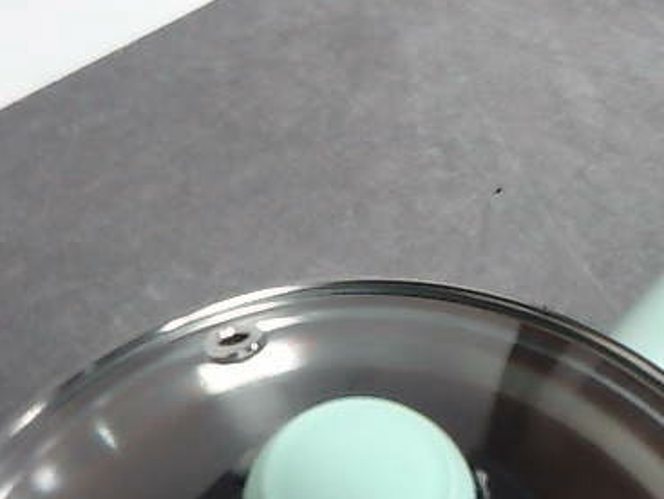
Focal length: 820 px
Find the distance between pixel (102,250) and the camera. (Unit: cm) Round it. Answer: 42
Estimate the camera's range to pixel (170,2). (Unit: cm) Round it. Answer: 60
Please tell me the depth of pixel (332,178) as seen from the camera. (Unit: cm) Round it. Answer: 46
